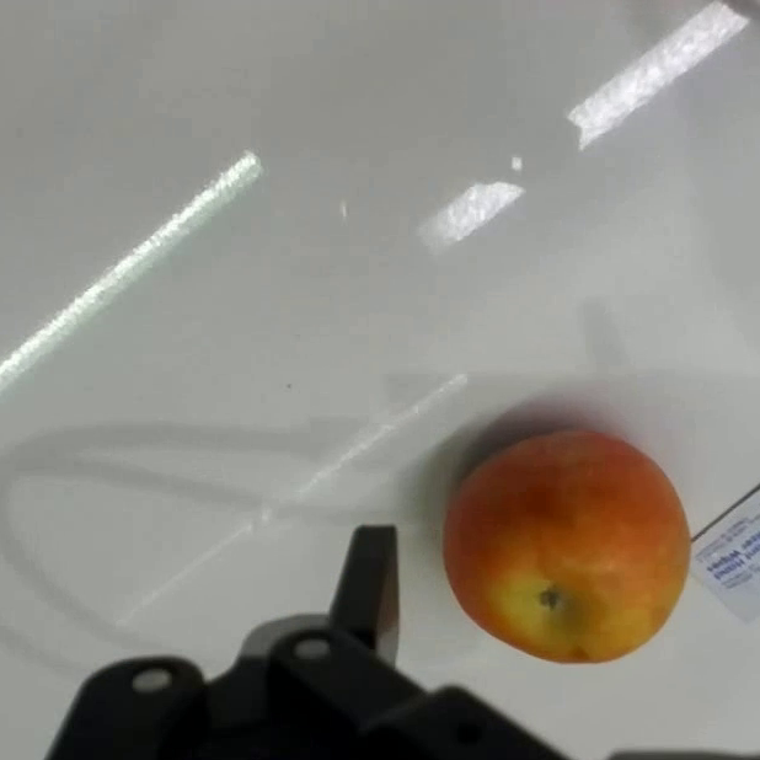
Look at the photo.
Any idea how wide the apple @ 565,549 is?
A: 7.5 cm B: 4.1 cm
A

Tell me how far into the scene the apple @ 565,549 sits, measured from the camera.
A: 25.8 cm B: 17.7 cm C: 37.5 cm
A

